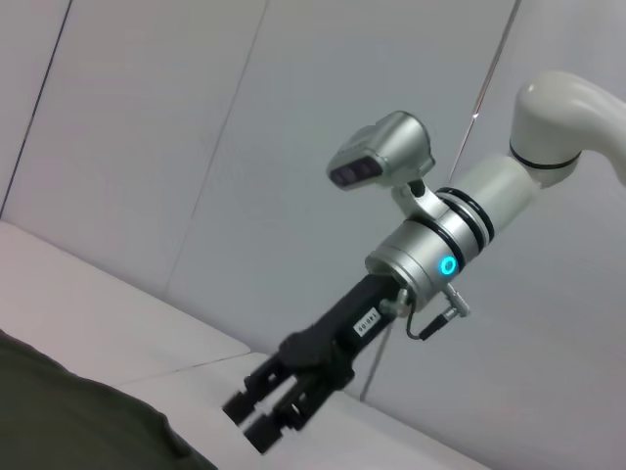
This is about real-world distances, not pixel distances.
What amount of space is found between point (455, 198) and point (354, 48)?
46.0 cm

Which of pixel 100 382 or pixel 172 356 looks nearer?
pixel 100 382

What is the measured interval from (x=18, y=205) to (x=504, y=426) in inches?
34.69

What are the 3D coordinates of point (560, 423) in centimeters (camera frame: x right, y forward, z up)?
(32.4, 76.6, -23.6)

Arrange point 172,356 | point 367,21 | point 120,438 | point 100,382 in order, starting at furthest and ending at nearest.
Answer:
1. point 367,21
2. point 172,356
3. point 100,382
4. point 120,438

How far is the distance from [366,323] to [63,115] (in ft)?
2.656

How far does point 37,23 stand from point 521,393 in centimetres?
95.4

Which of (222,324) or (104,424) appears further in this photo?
(222,324)

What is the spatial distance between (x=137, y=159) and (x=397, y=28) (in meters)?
0.468

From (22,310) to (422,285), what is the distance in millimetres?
488

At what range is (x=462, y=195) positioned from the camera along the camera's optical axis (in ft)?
1.670

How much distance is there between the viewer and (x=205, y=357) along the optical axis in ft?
2.570

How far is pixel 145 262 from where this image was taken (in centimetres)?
98.8

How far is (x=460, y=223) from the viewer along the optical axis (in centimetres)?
49.3

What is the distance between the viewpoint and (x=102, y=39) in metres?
1.034

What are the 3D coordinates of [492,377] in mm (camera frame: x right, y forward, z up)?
(247, 795, -184)

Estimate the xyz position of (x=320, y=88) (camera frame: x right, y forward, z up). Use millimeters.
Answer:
(21, 904, 227)

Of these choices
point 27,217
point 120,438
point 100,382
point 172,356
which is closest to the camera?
point 120,438

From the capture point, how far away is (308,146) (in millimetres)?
904

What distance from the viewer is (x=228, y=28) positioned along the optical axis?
0.959 m

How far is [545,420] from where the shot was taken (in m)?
0.772

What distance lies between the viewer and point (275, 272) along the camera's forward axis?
91.0 centimetres

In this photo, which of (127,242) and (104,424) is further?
(127,242)
